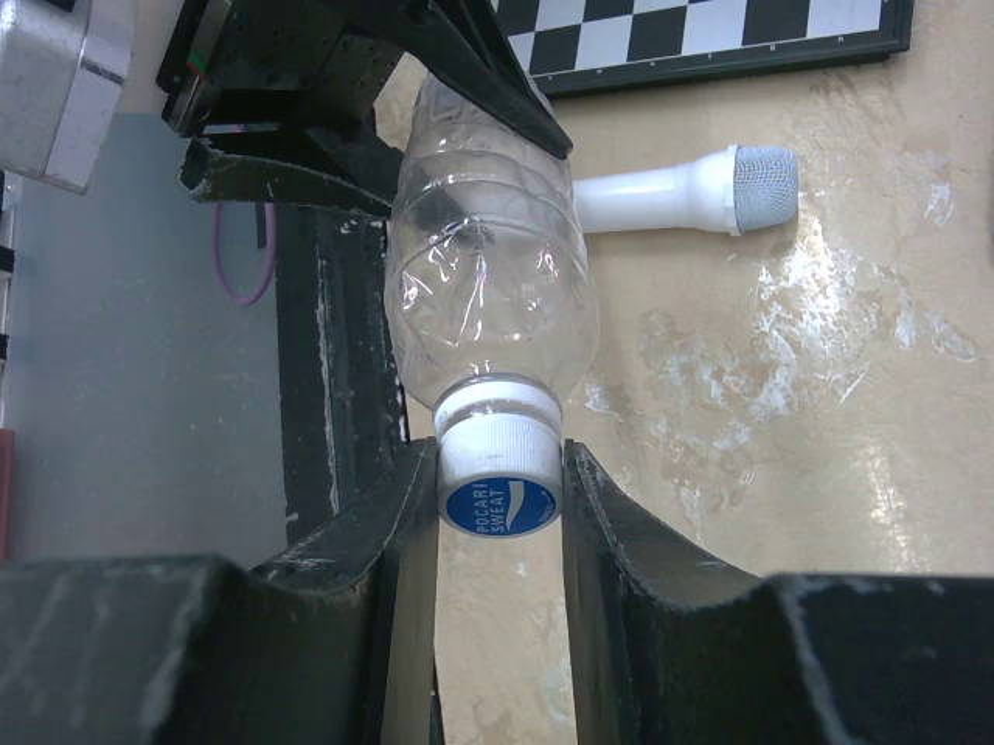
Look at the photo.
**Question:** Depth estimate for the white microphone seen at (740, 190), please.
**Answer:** around 13 in

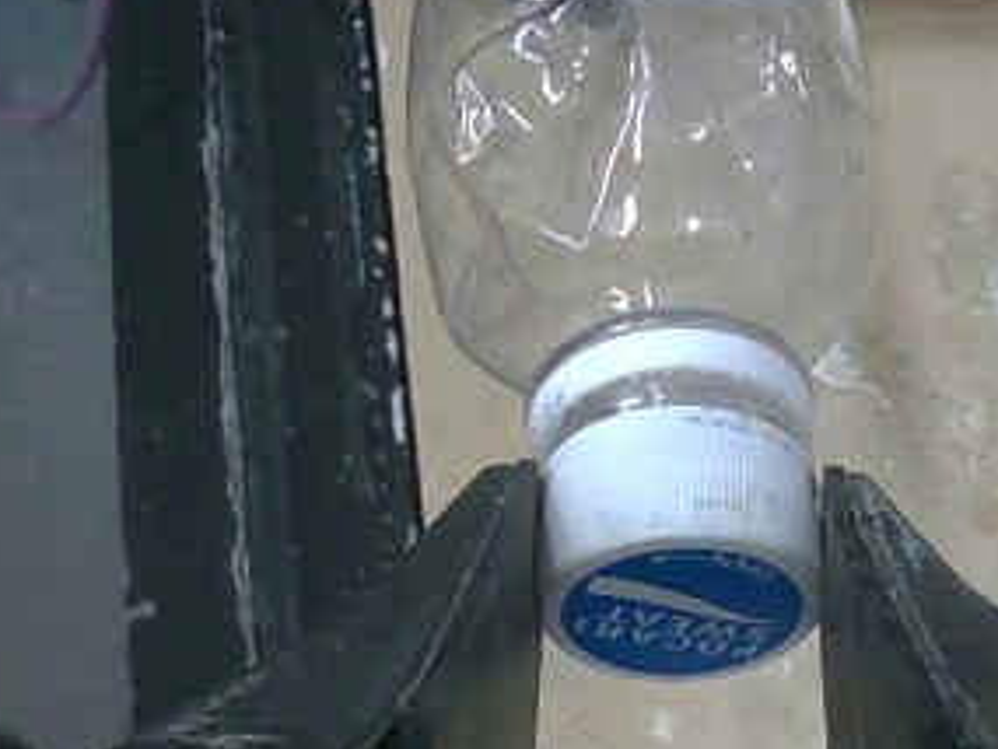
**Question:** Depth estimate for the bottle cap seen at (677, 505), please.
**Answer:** around 5 in

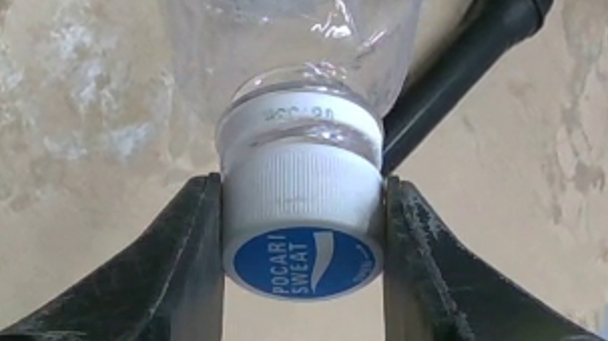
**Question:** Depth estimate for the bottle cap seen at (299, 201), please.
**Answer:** around 5 in

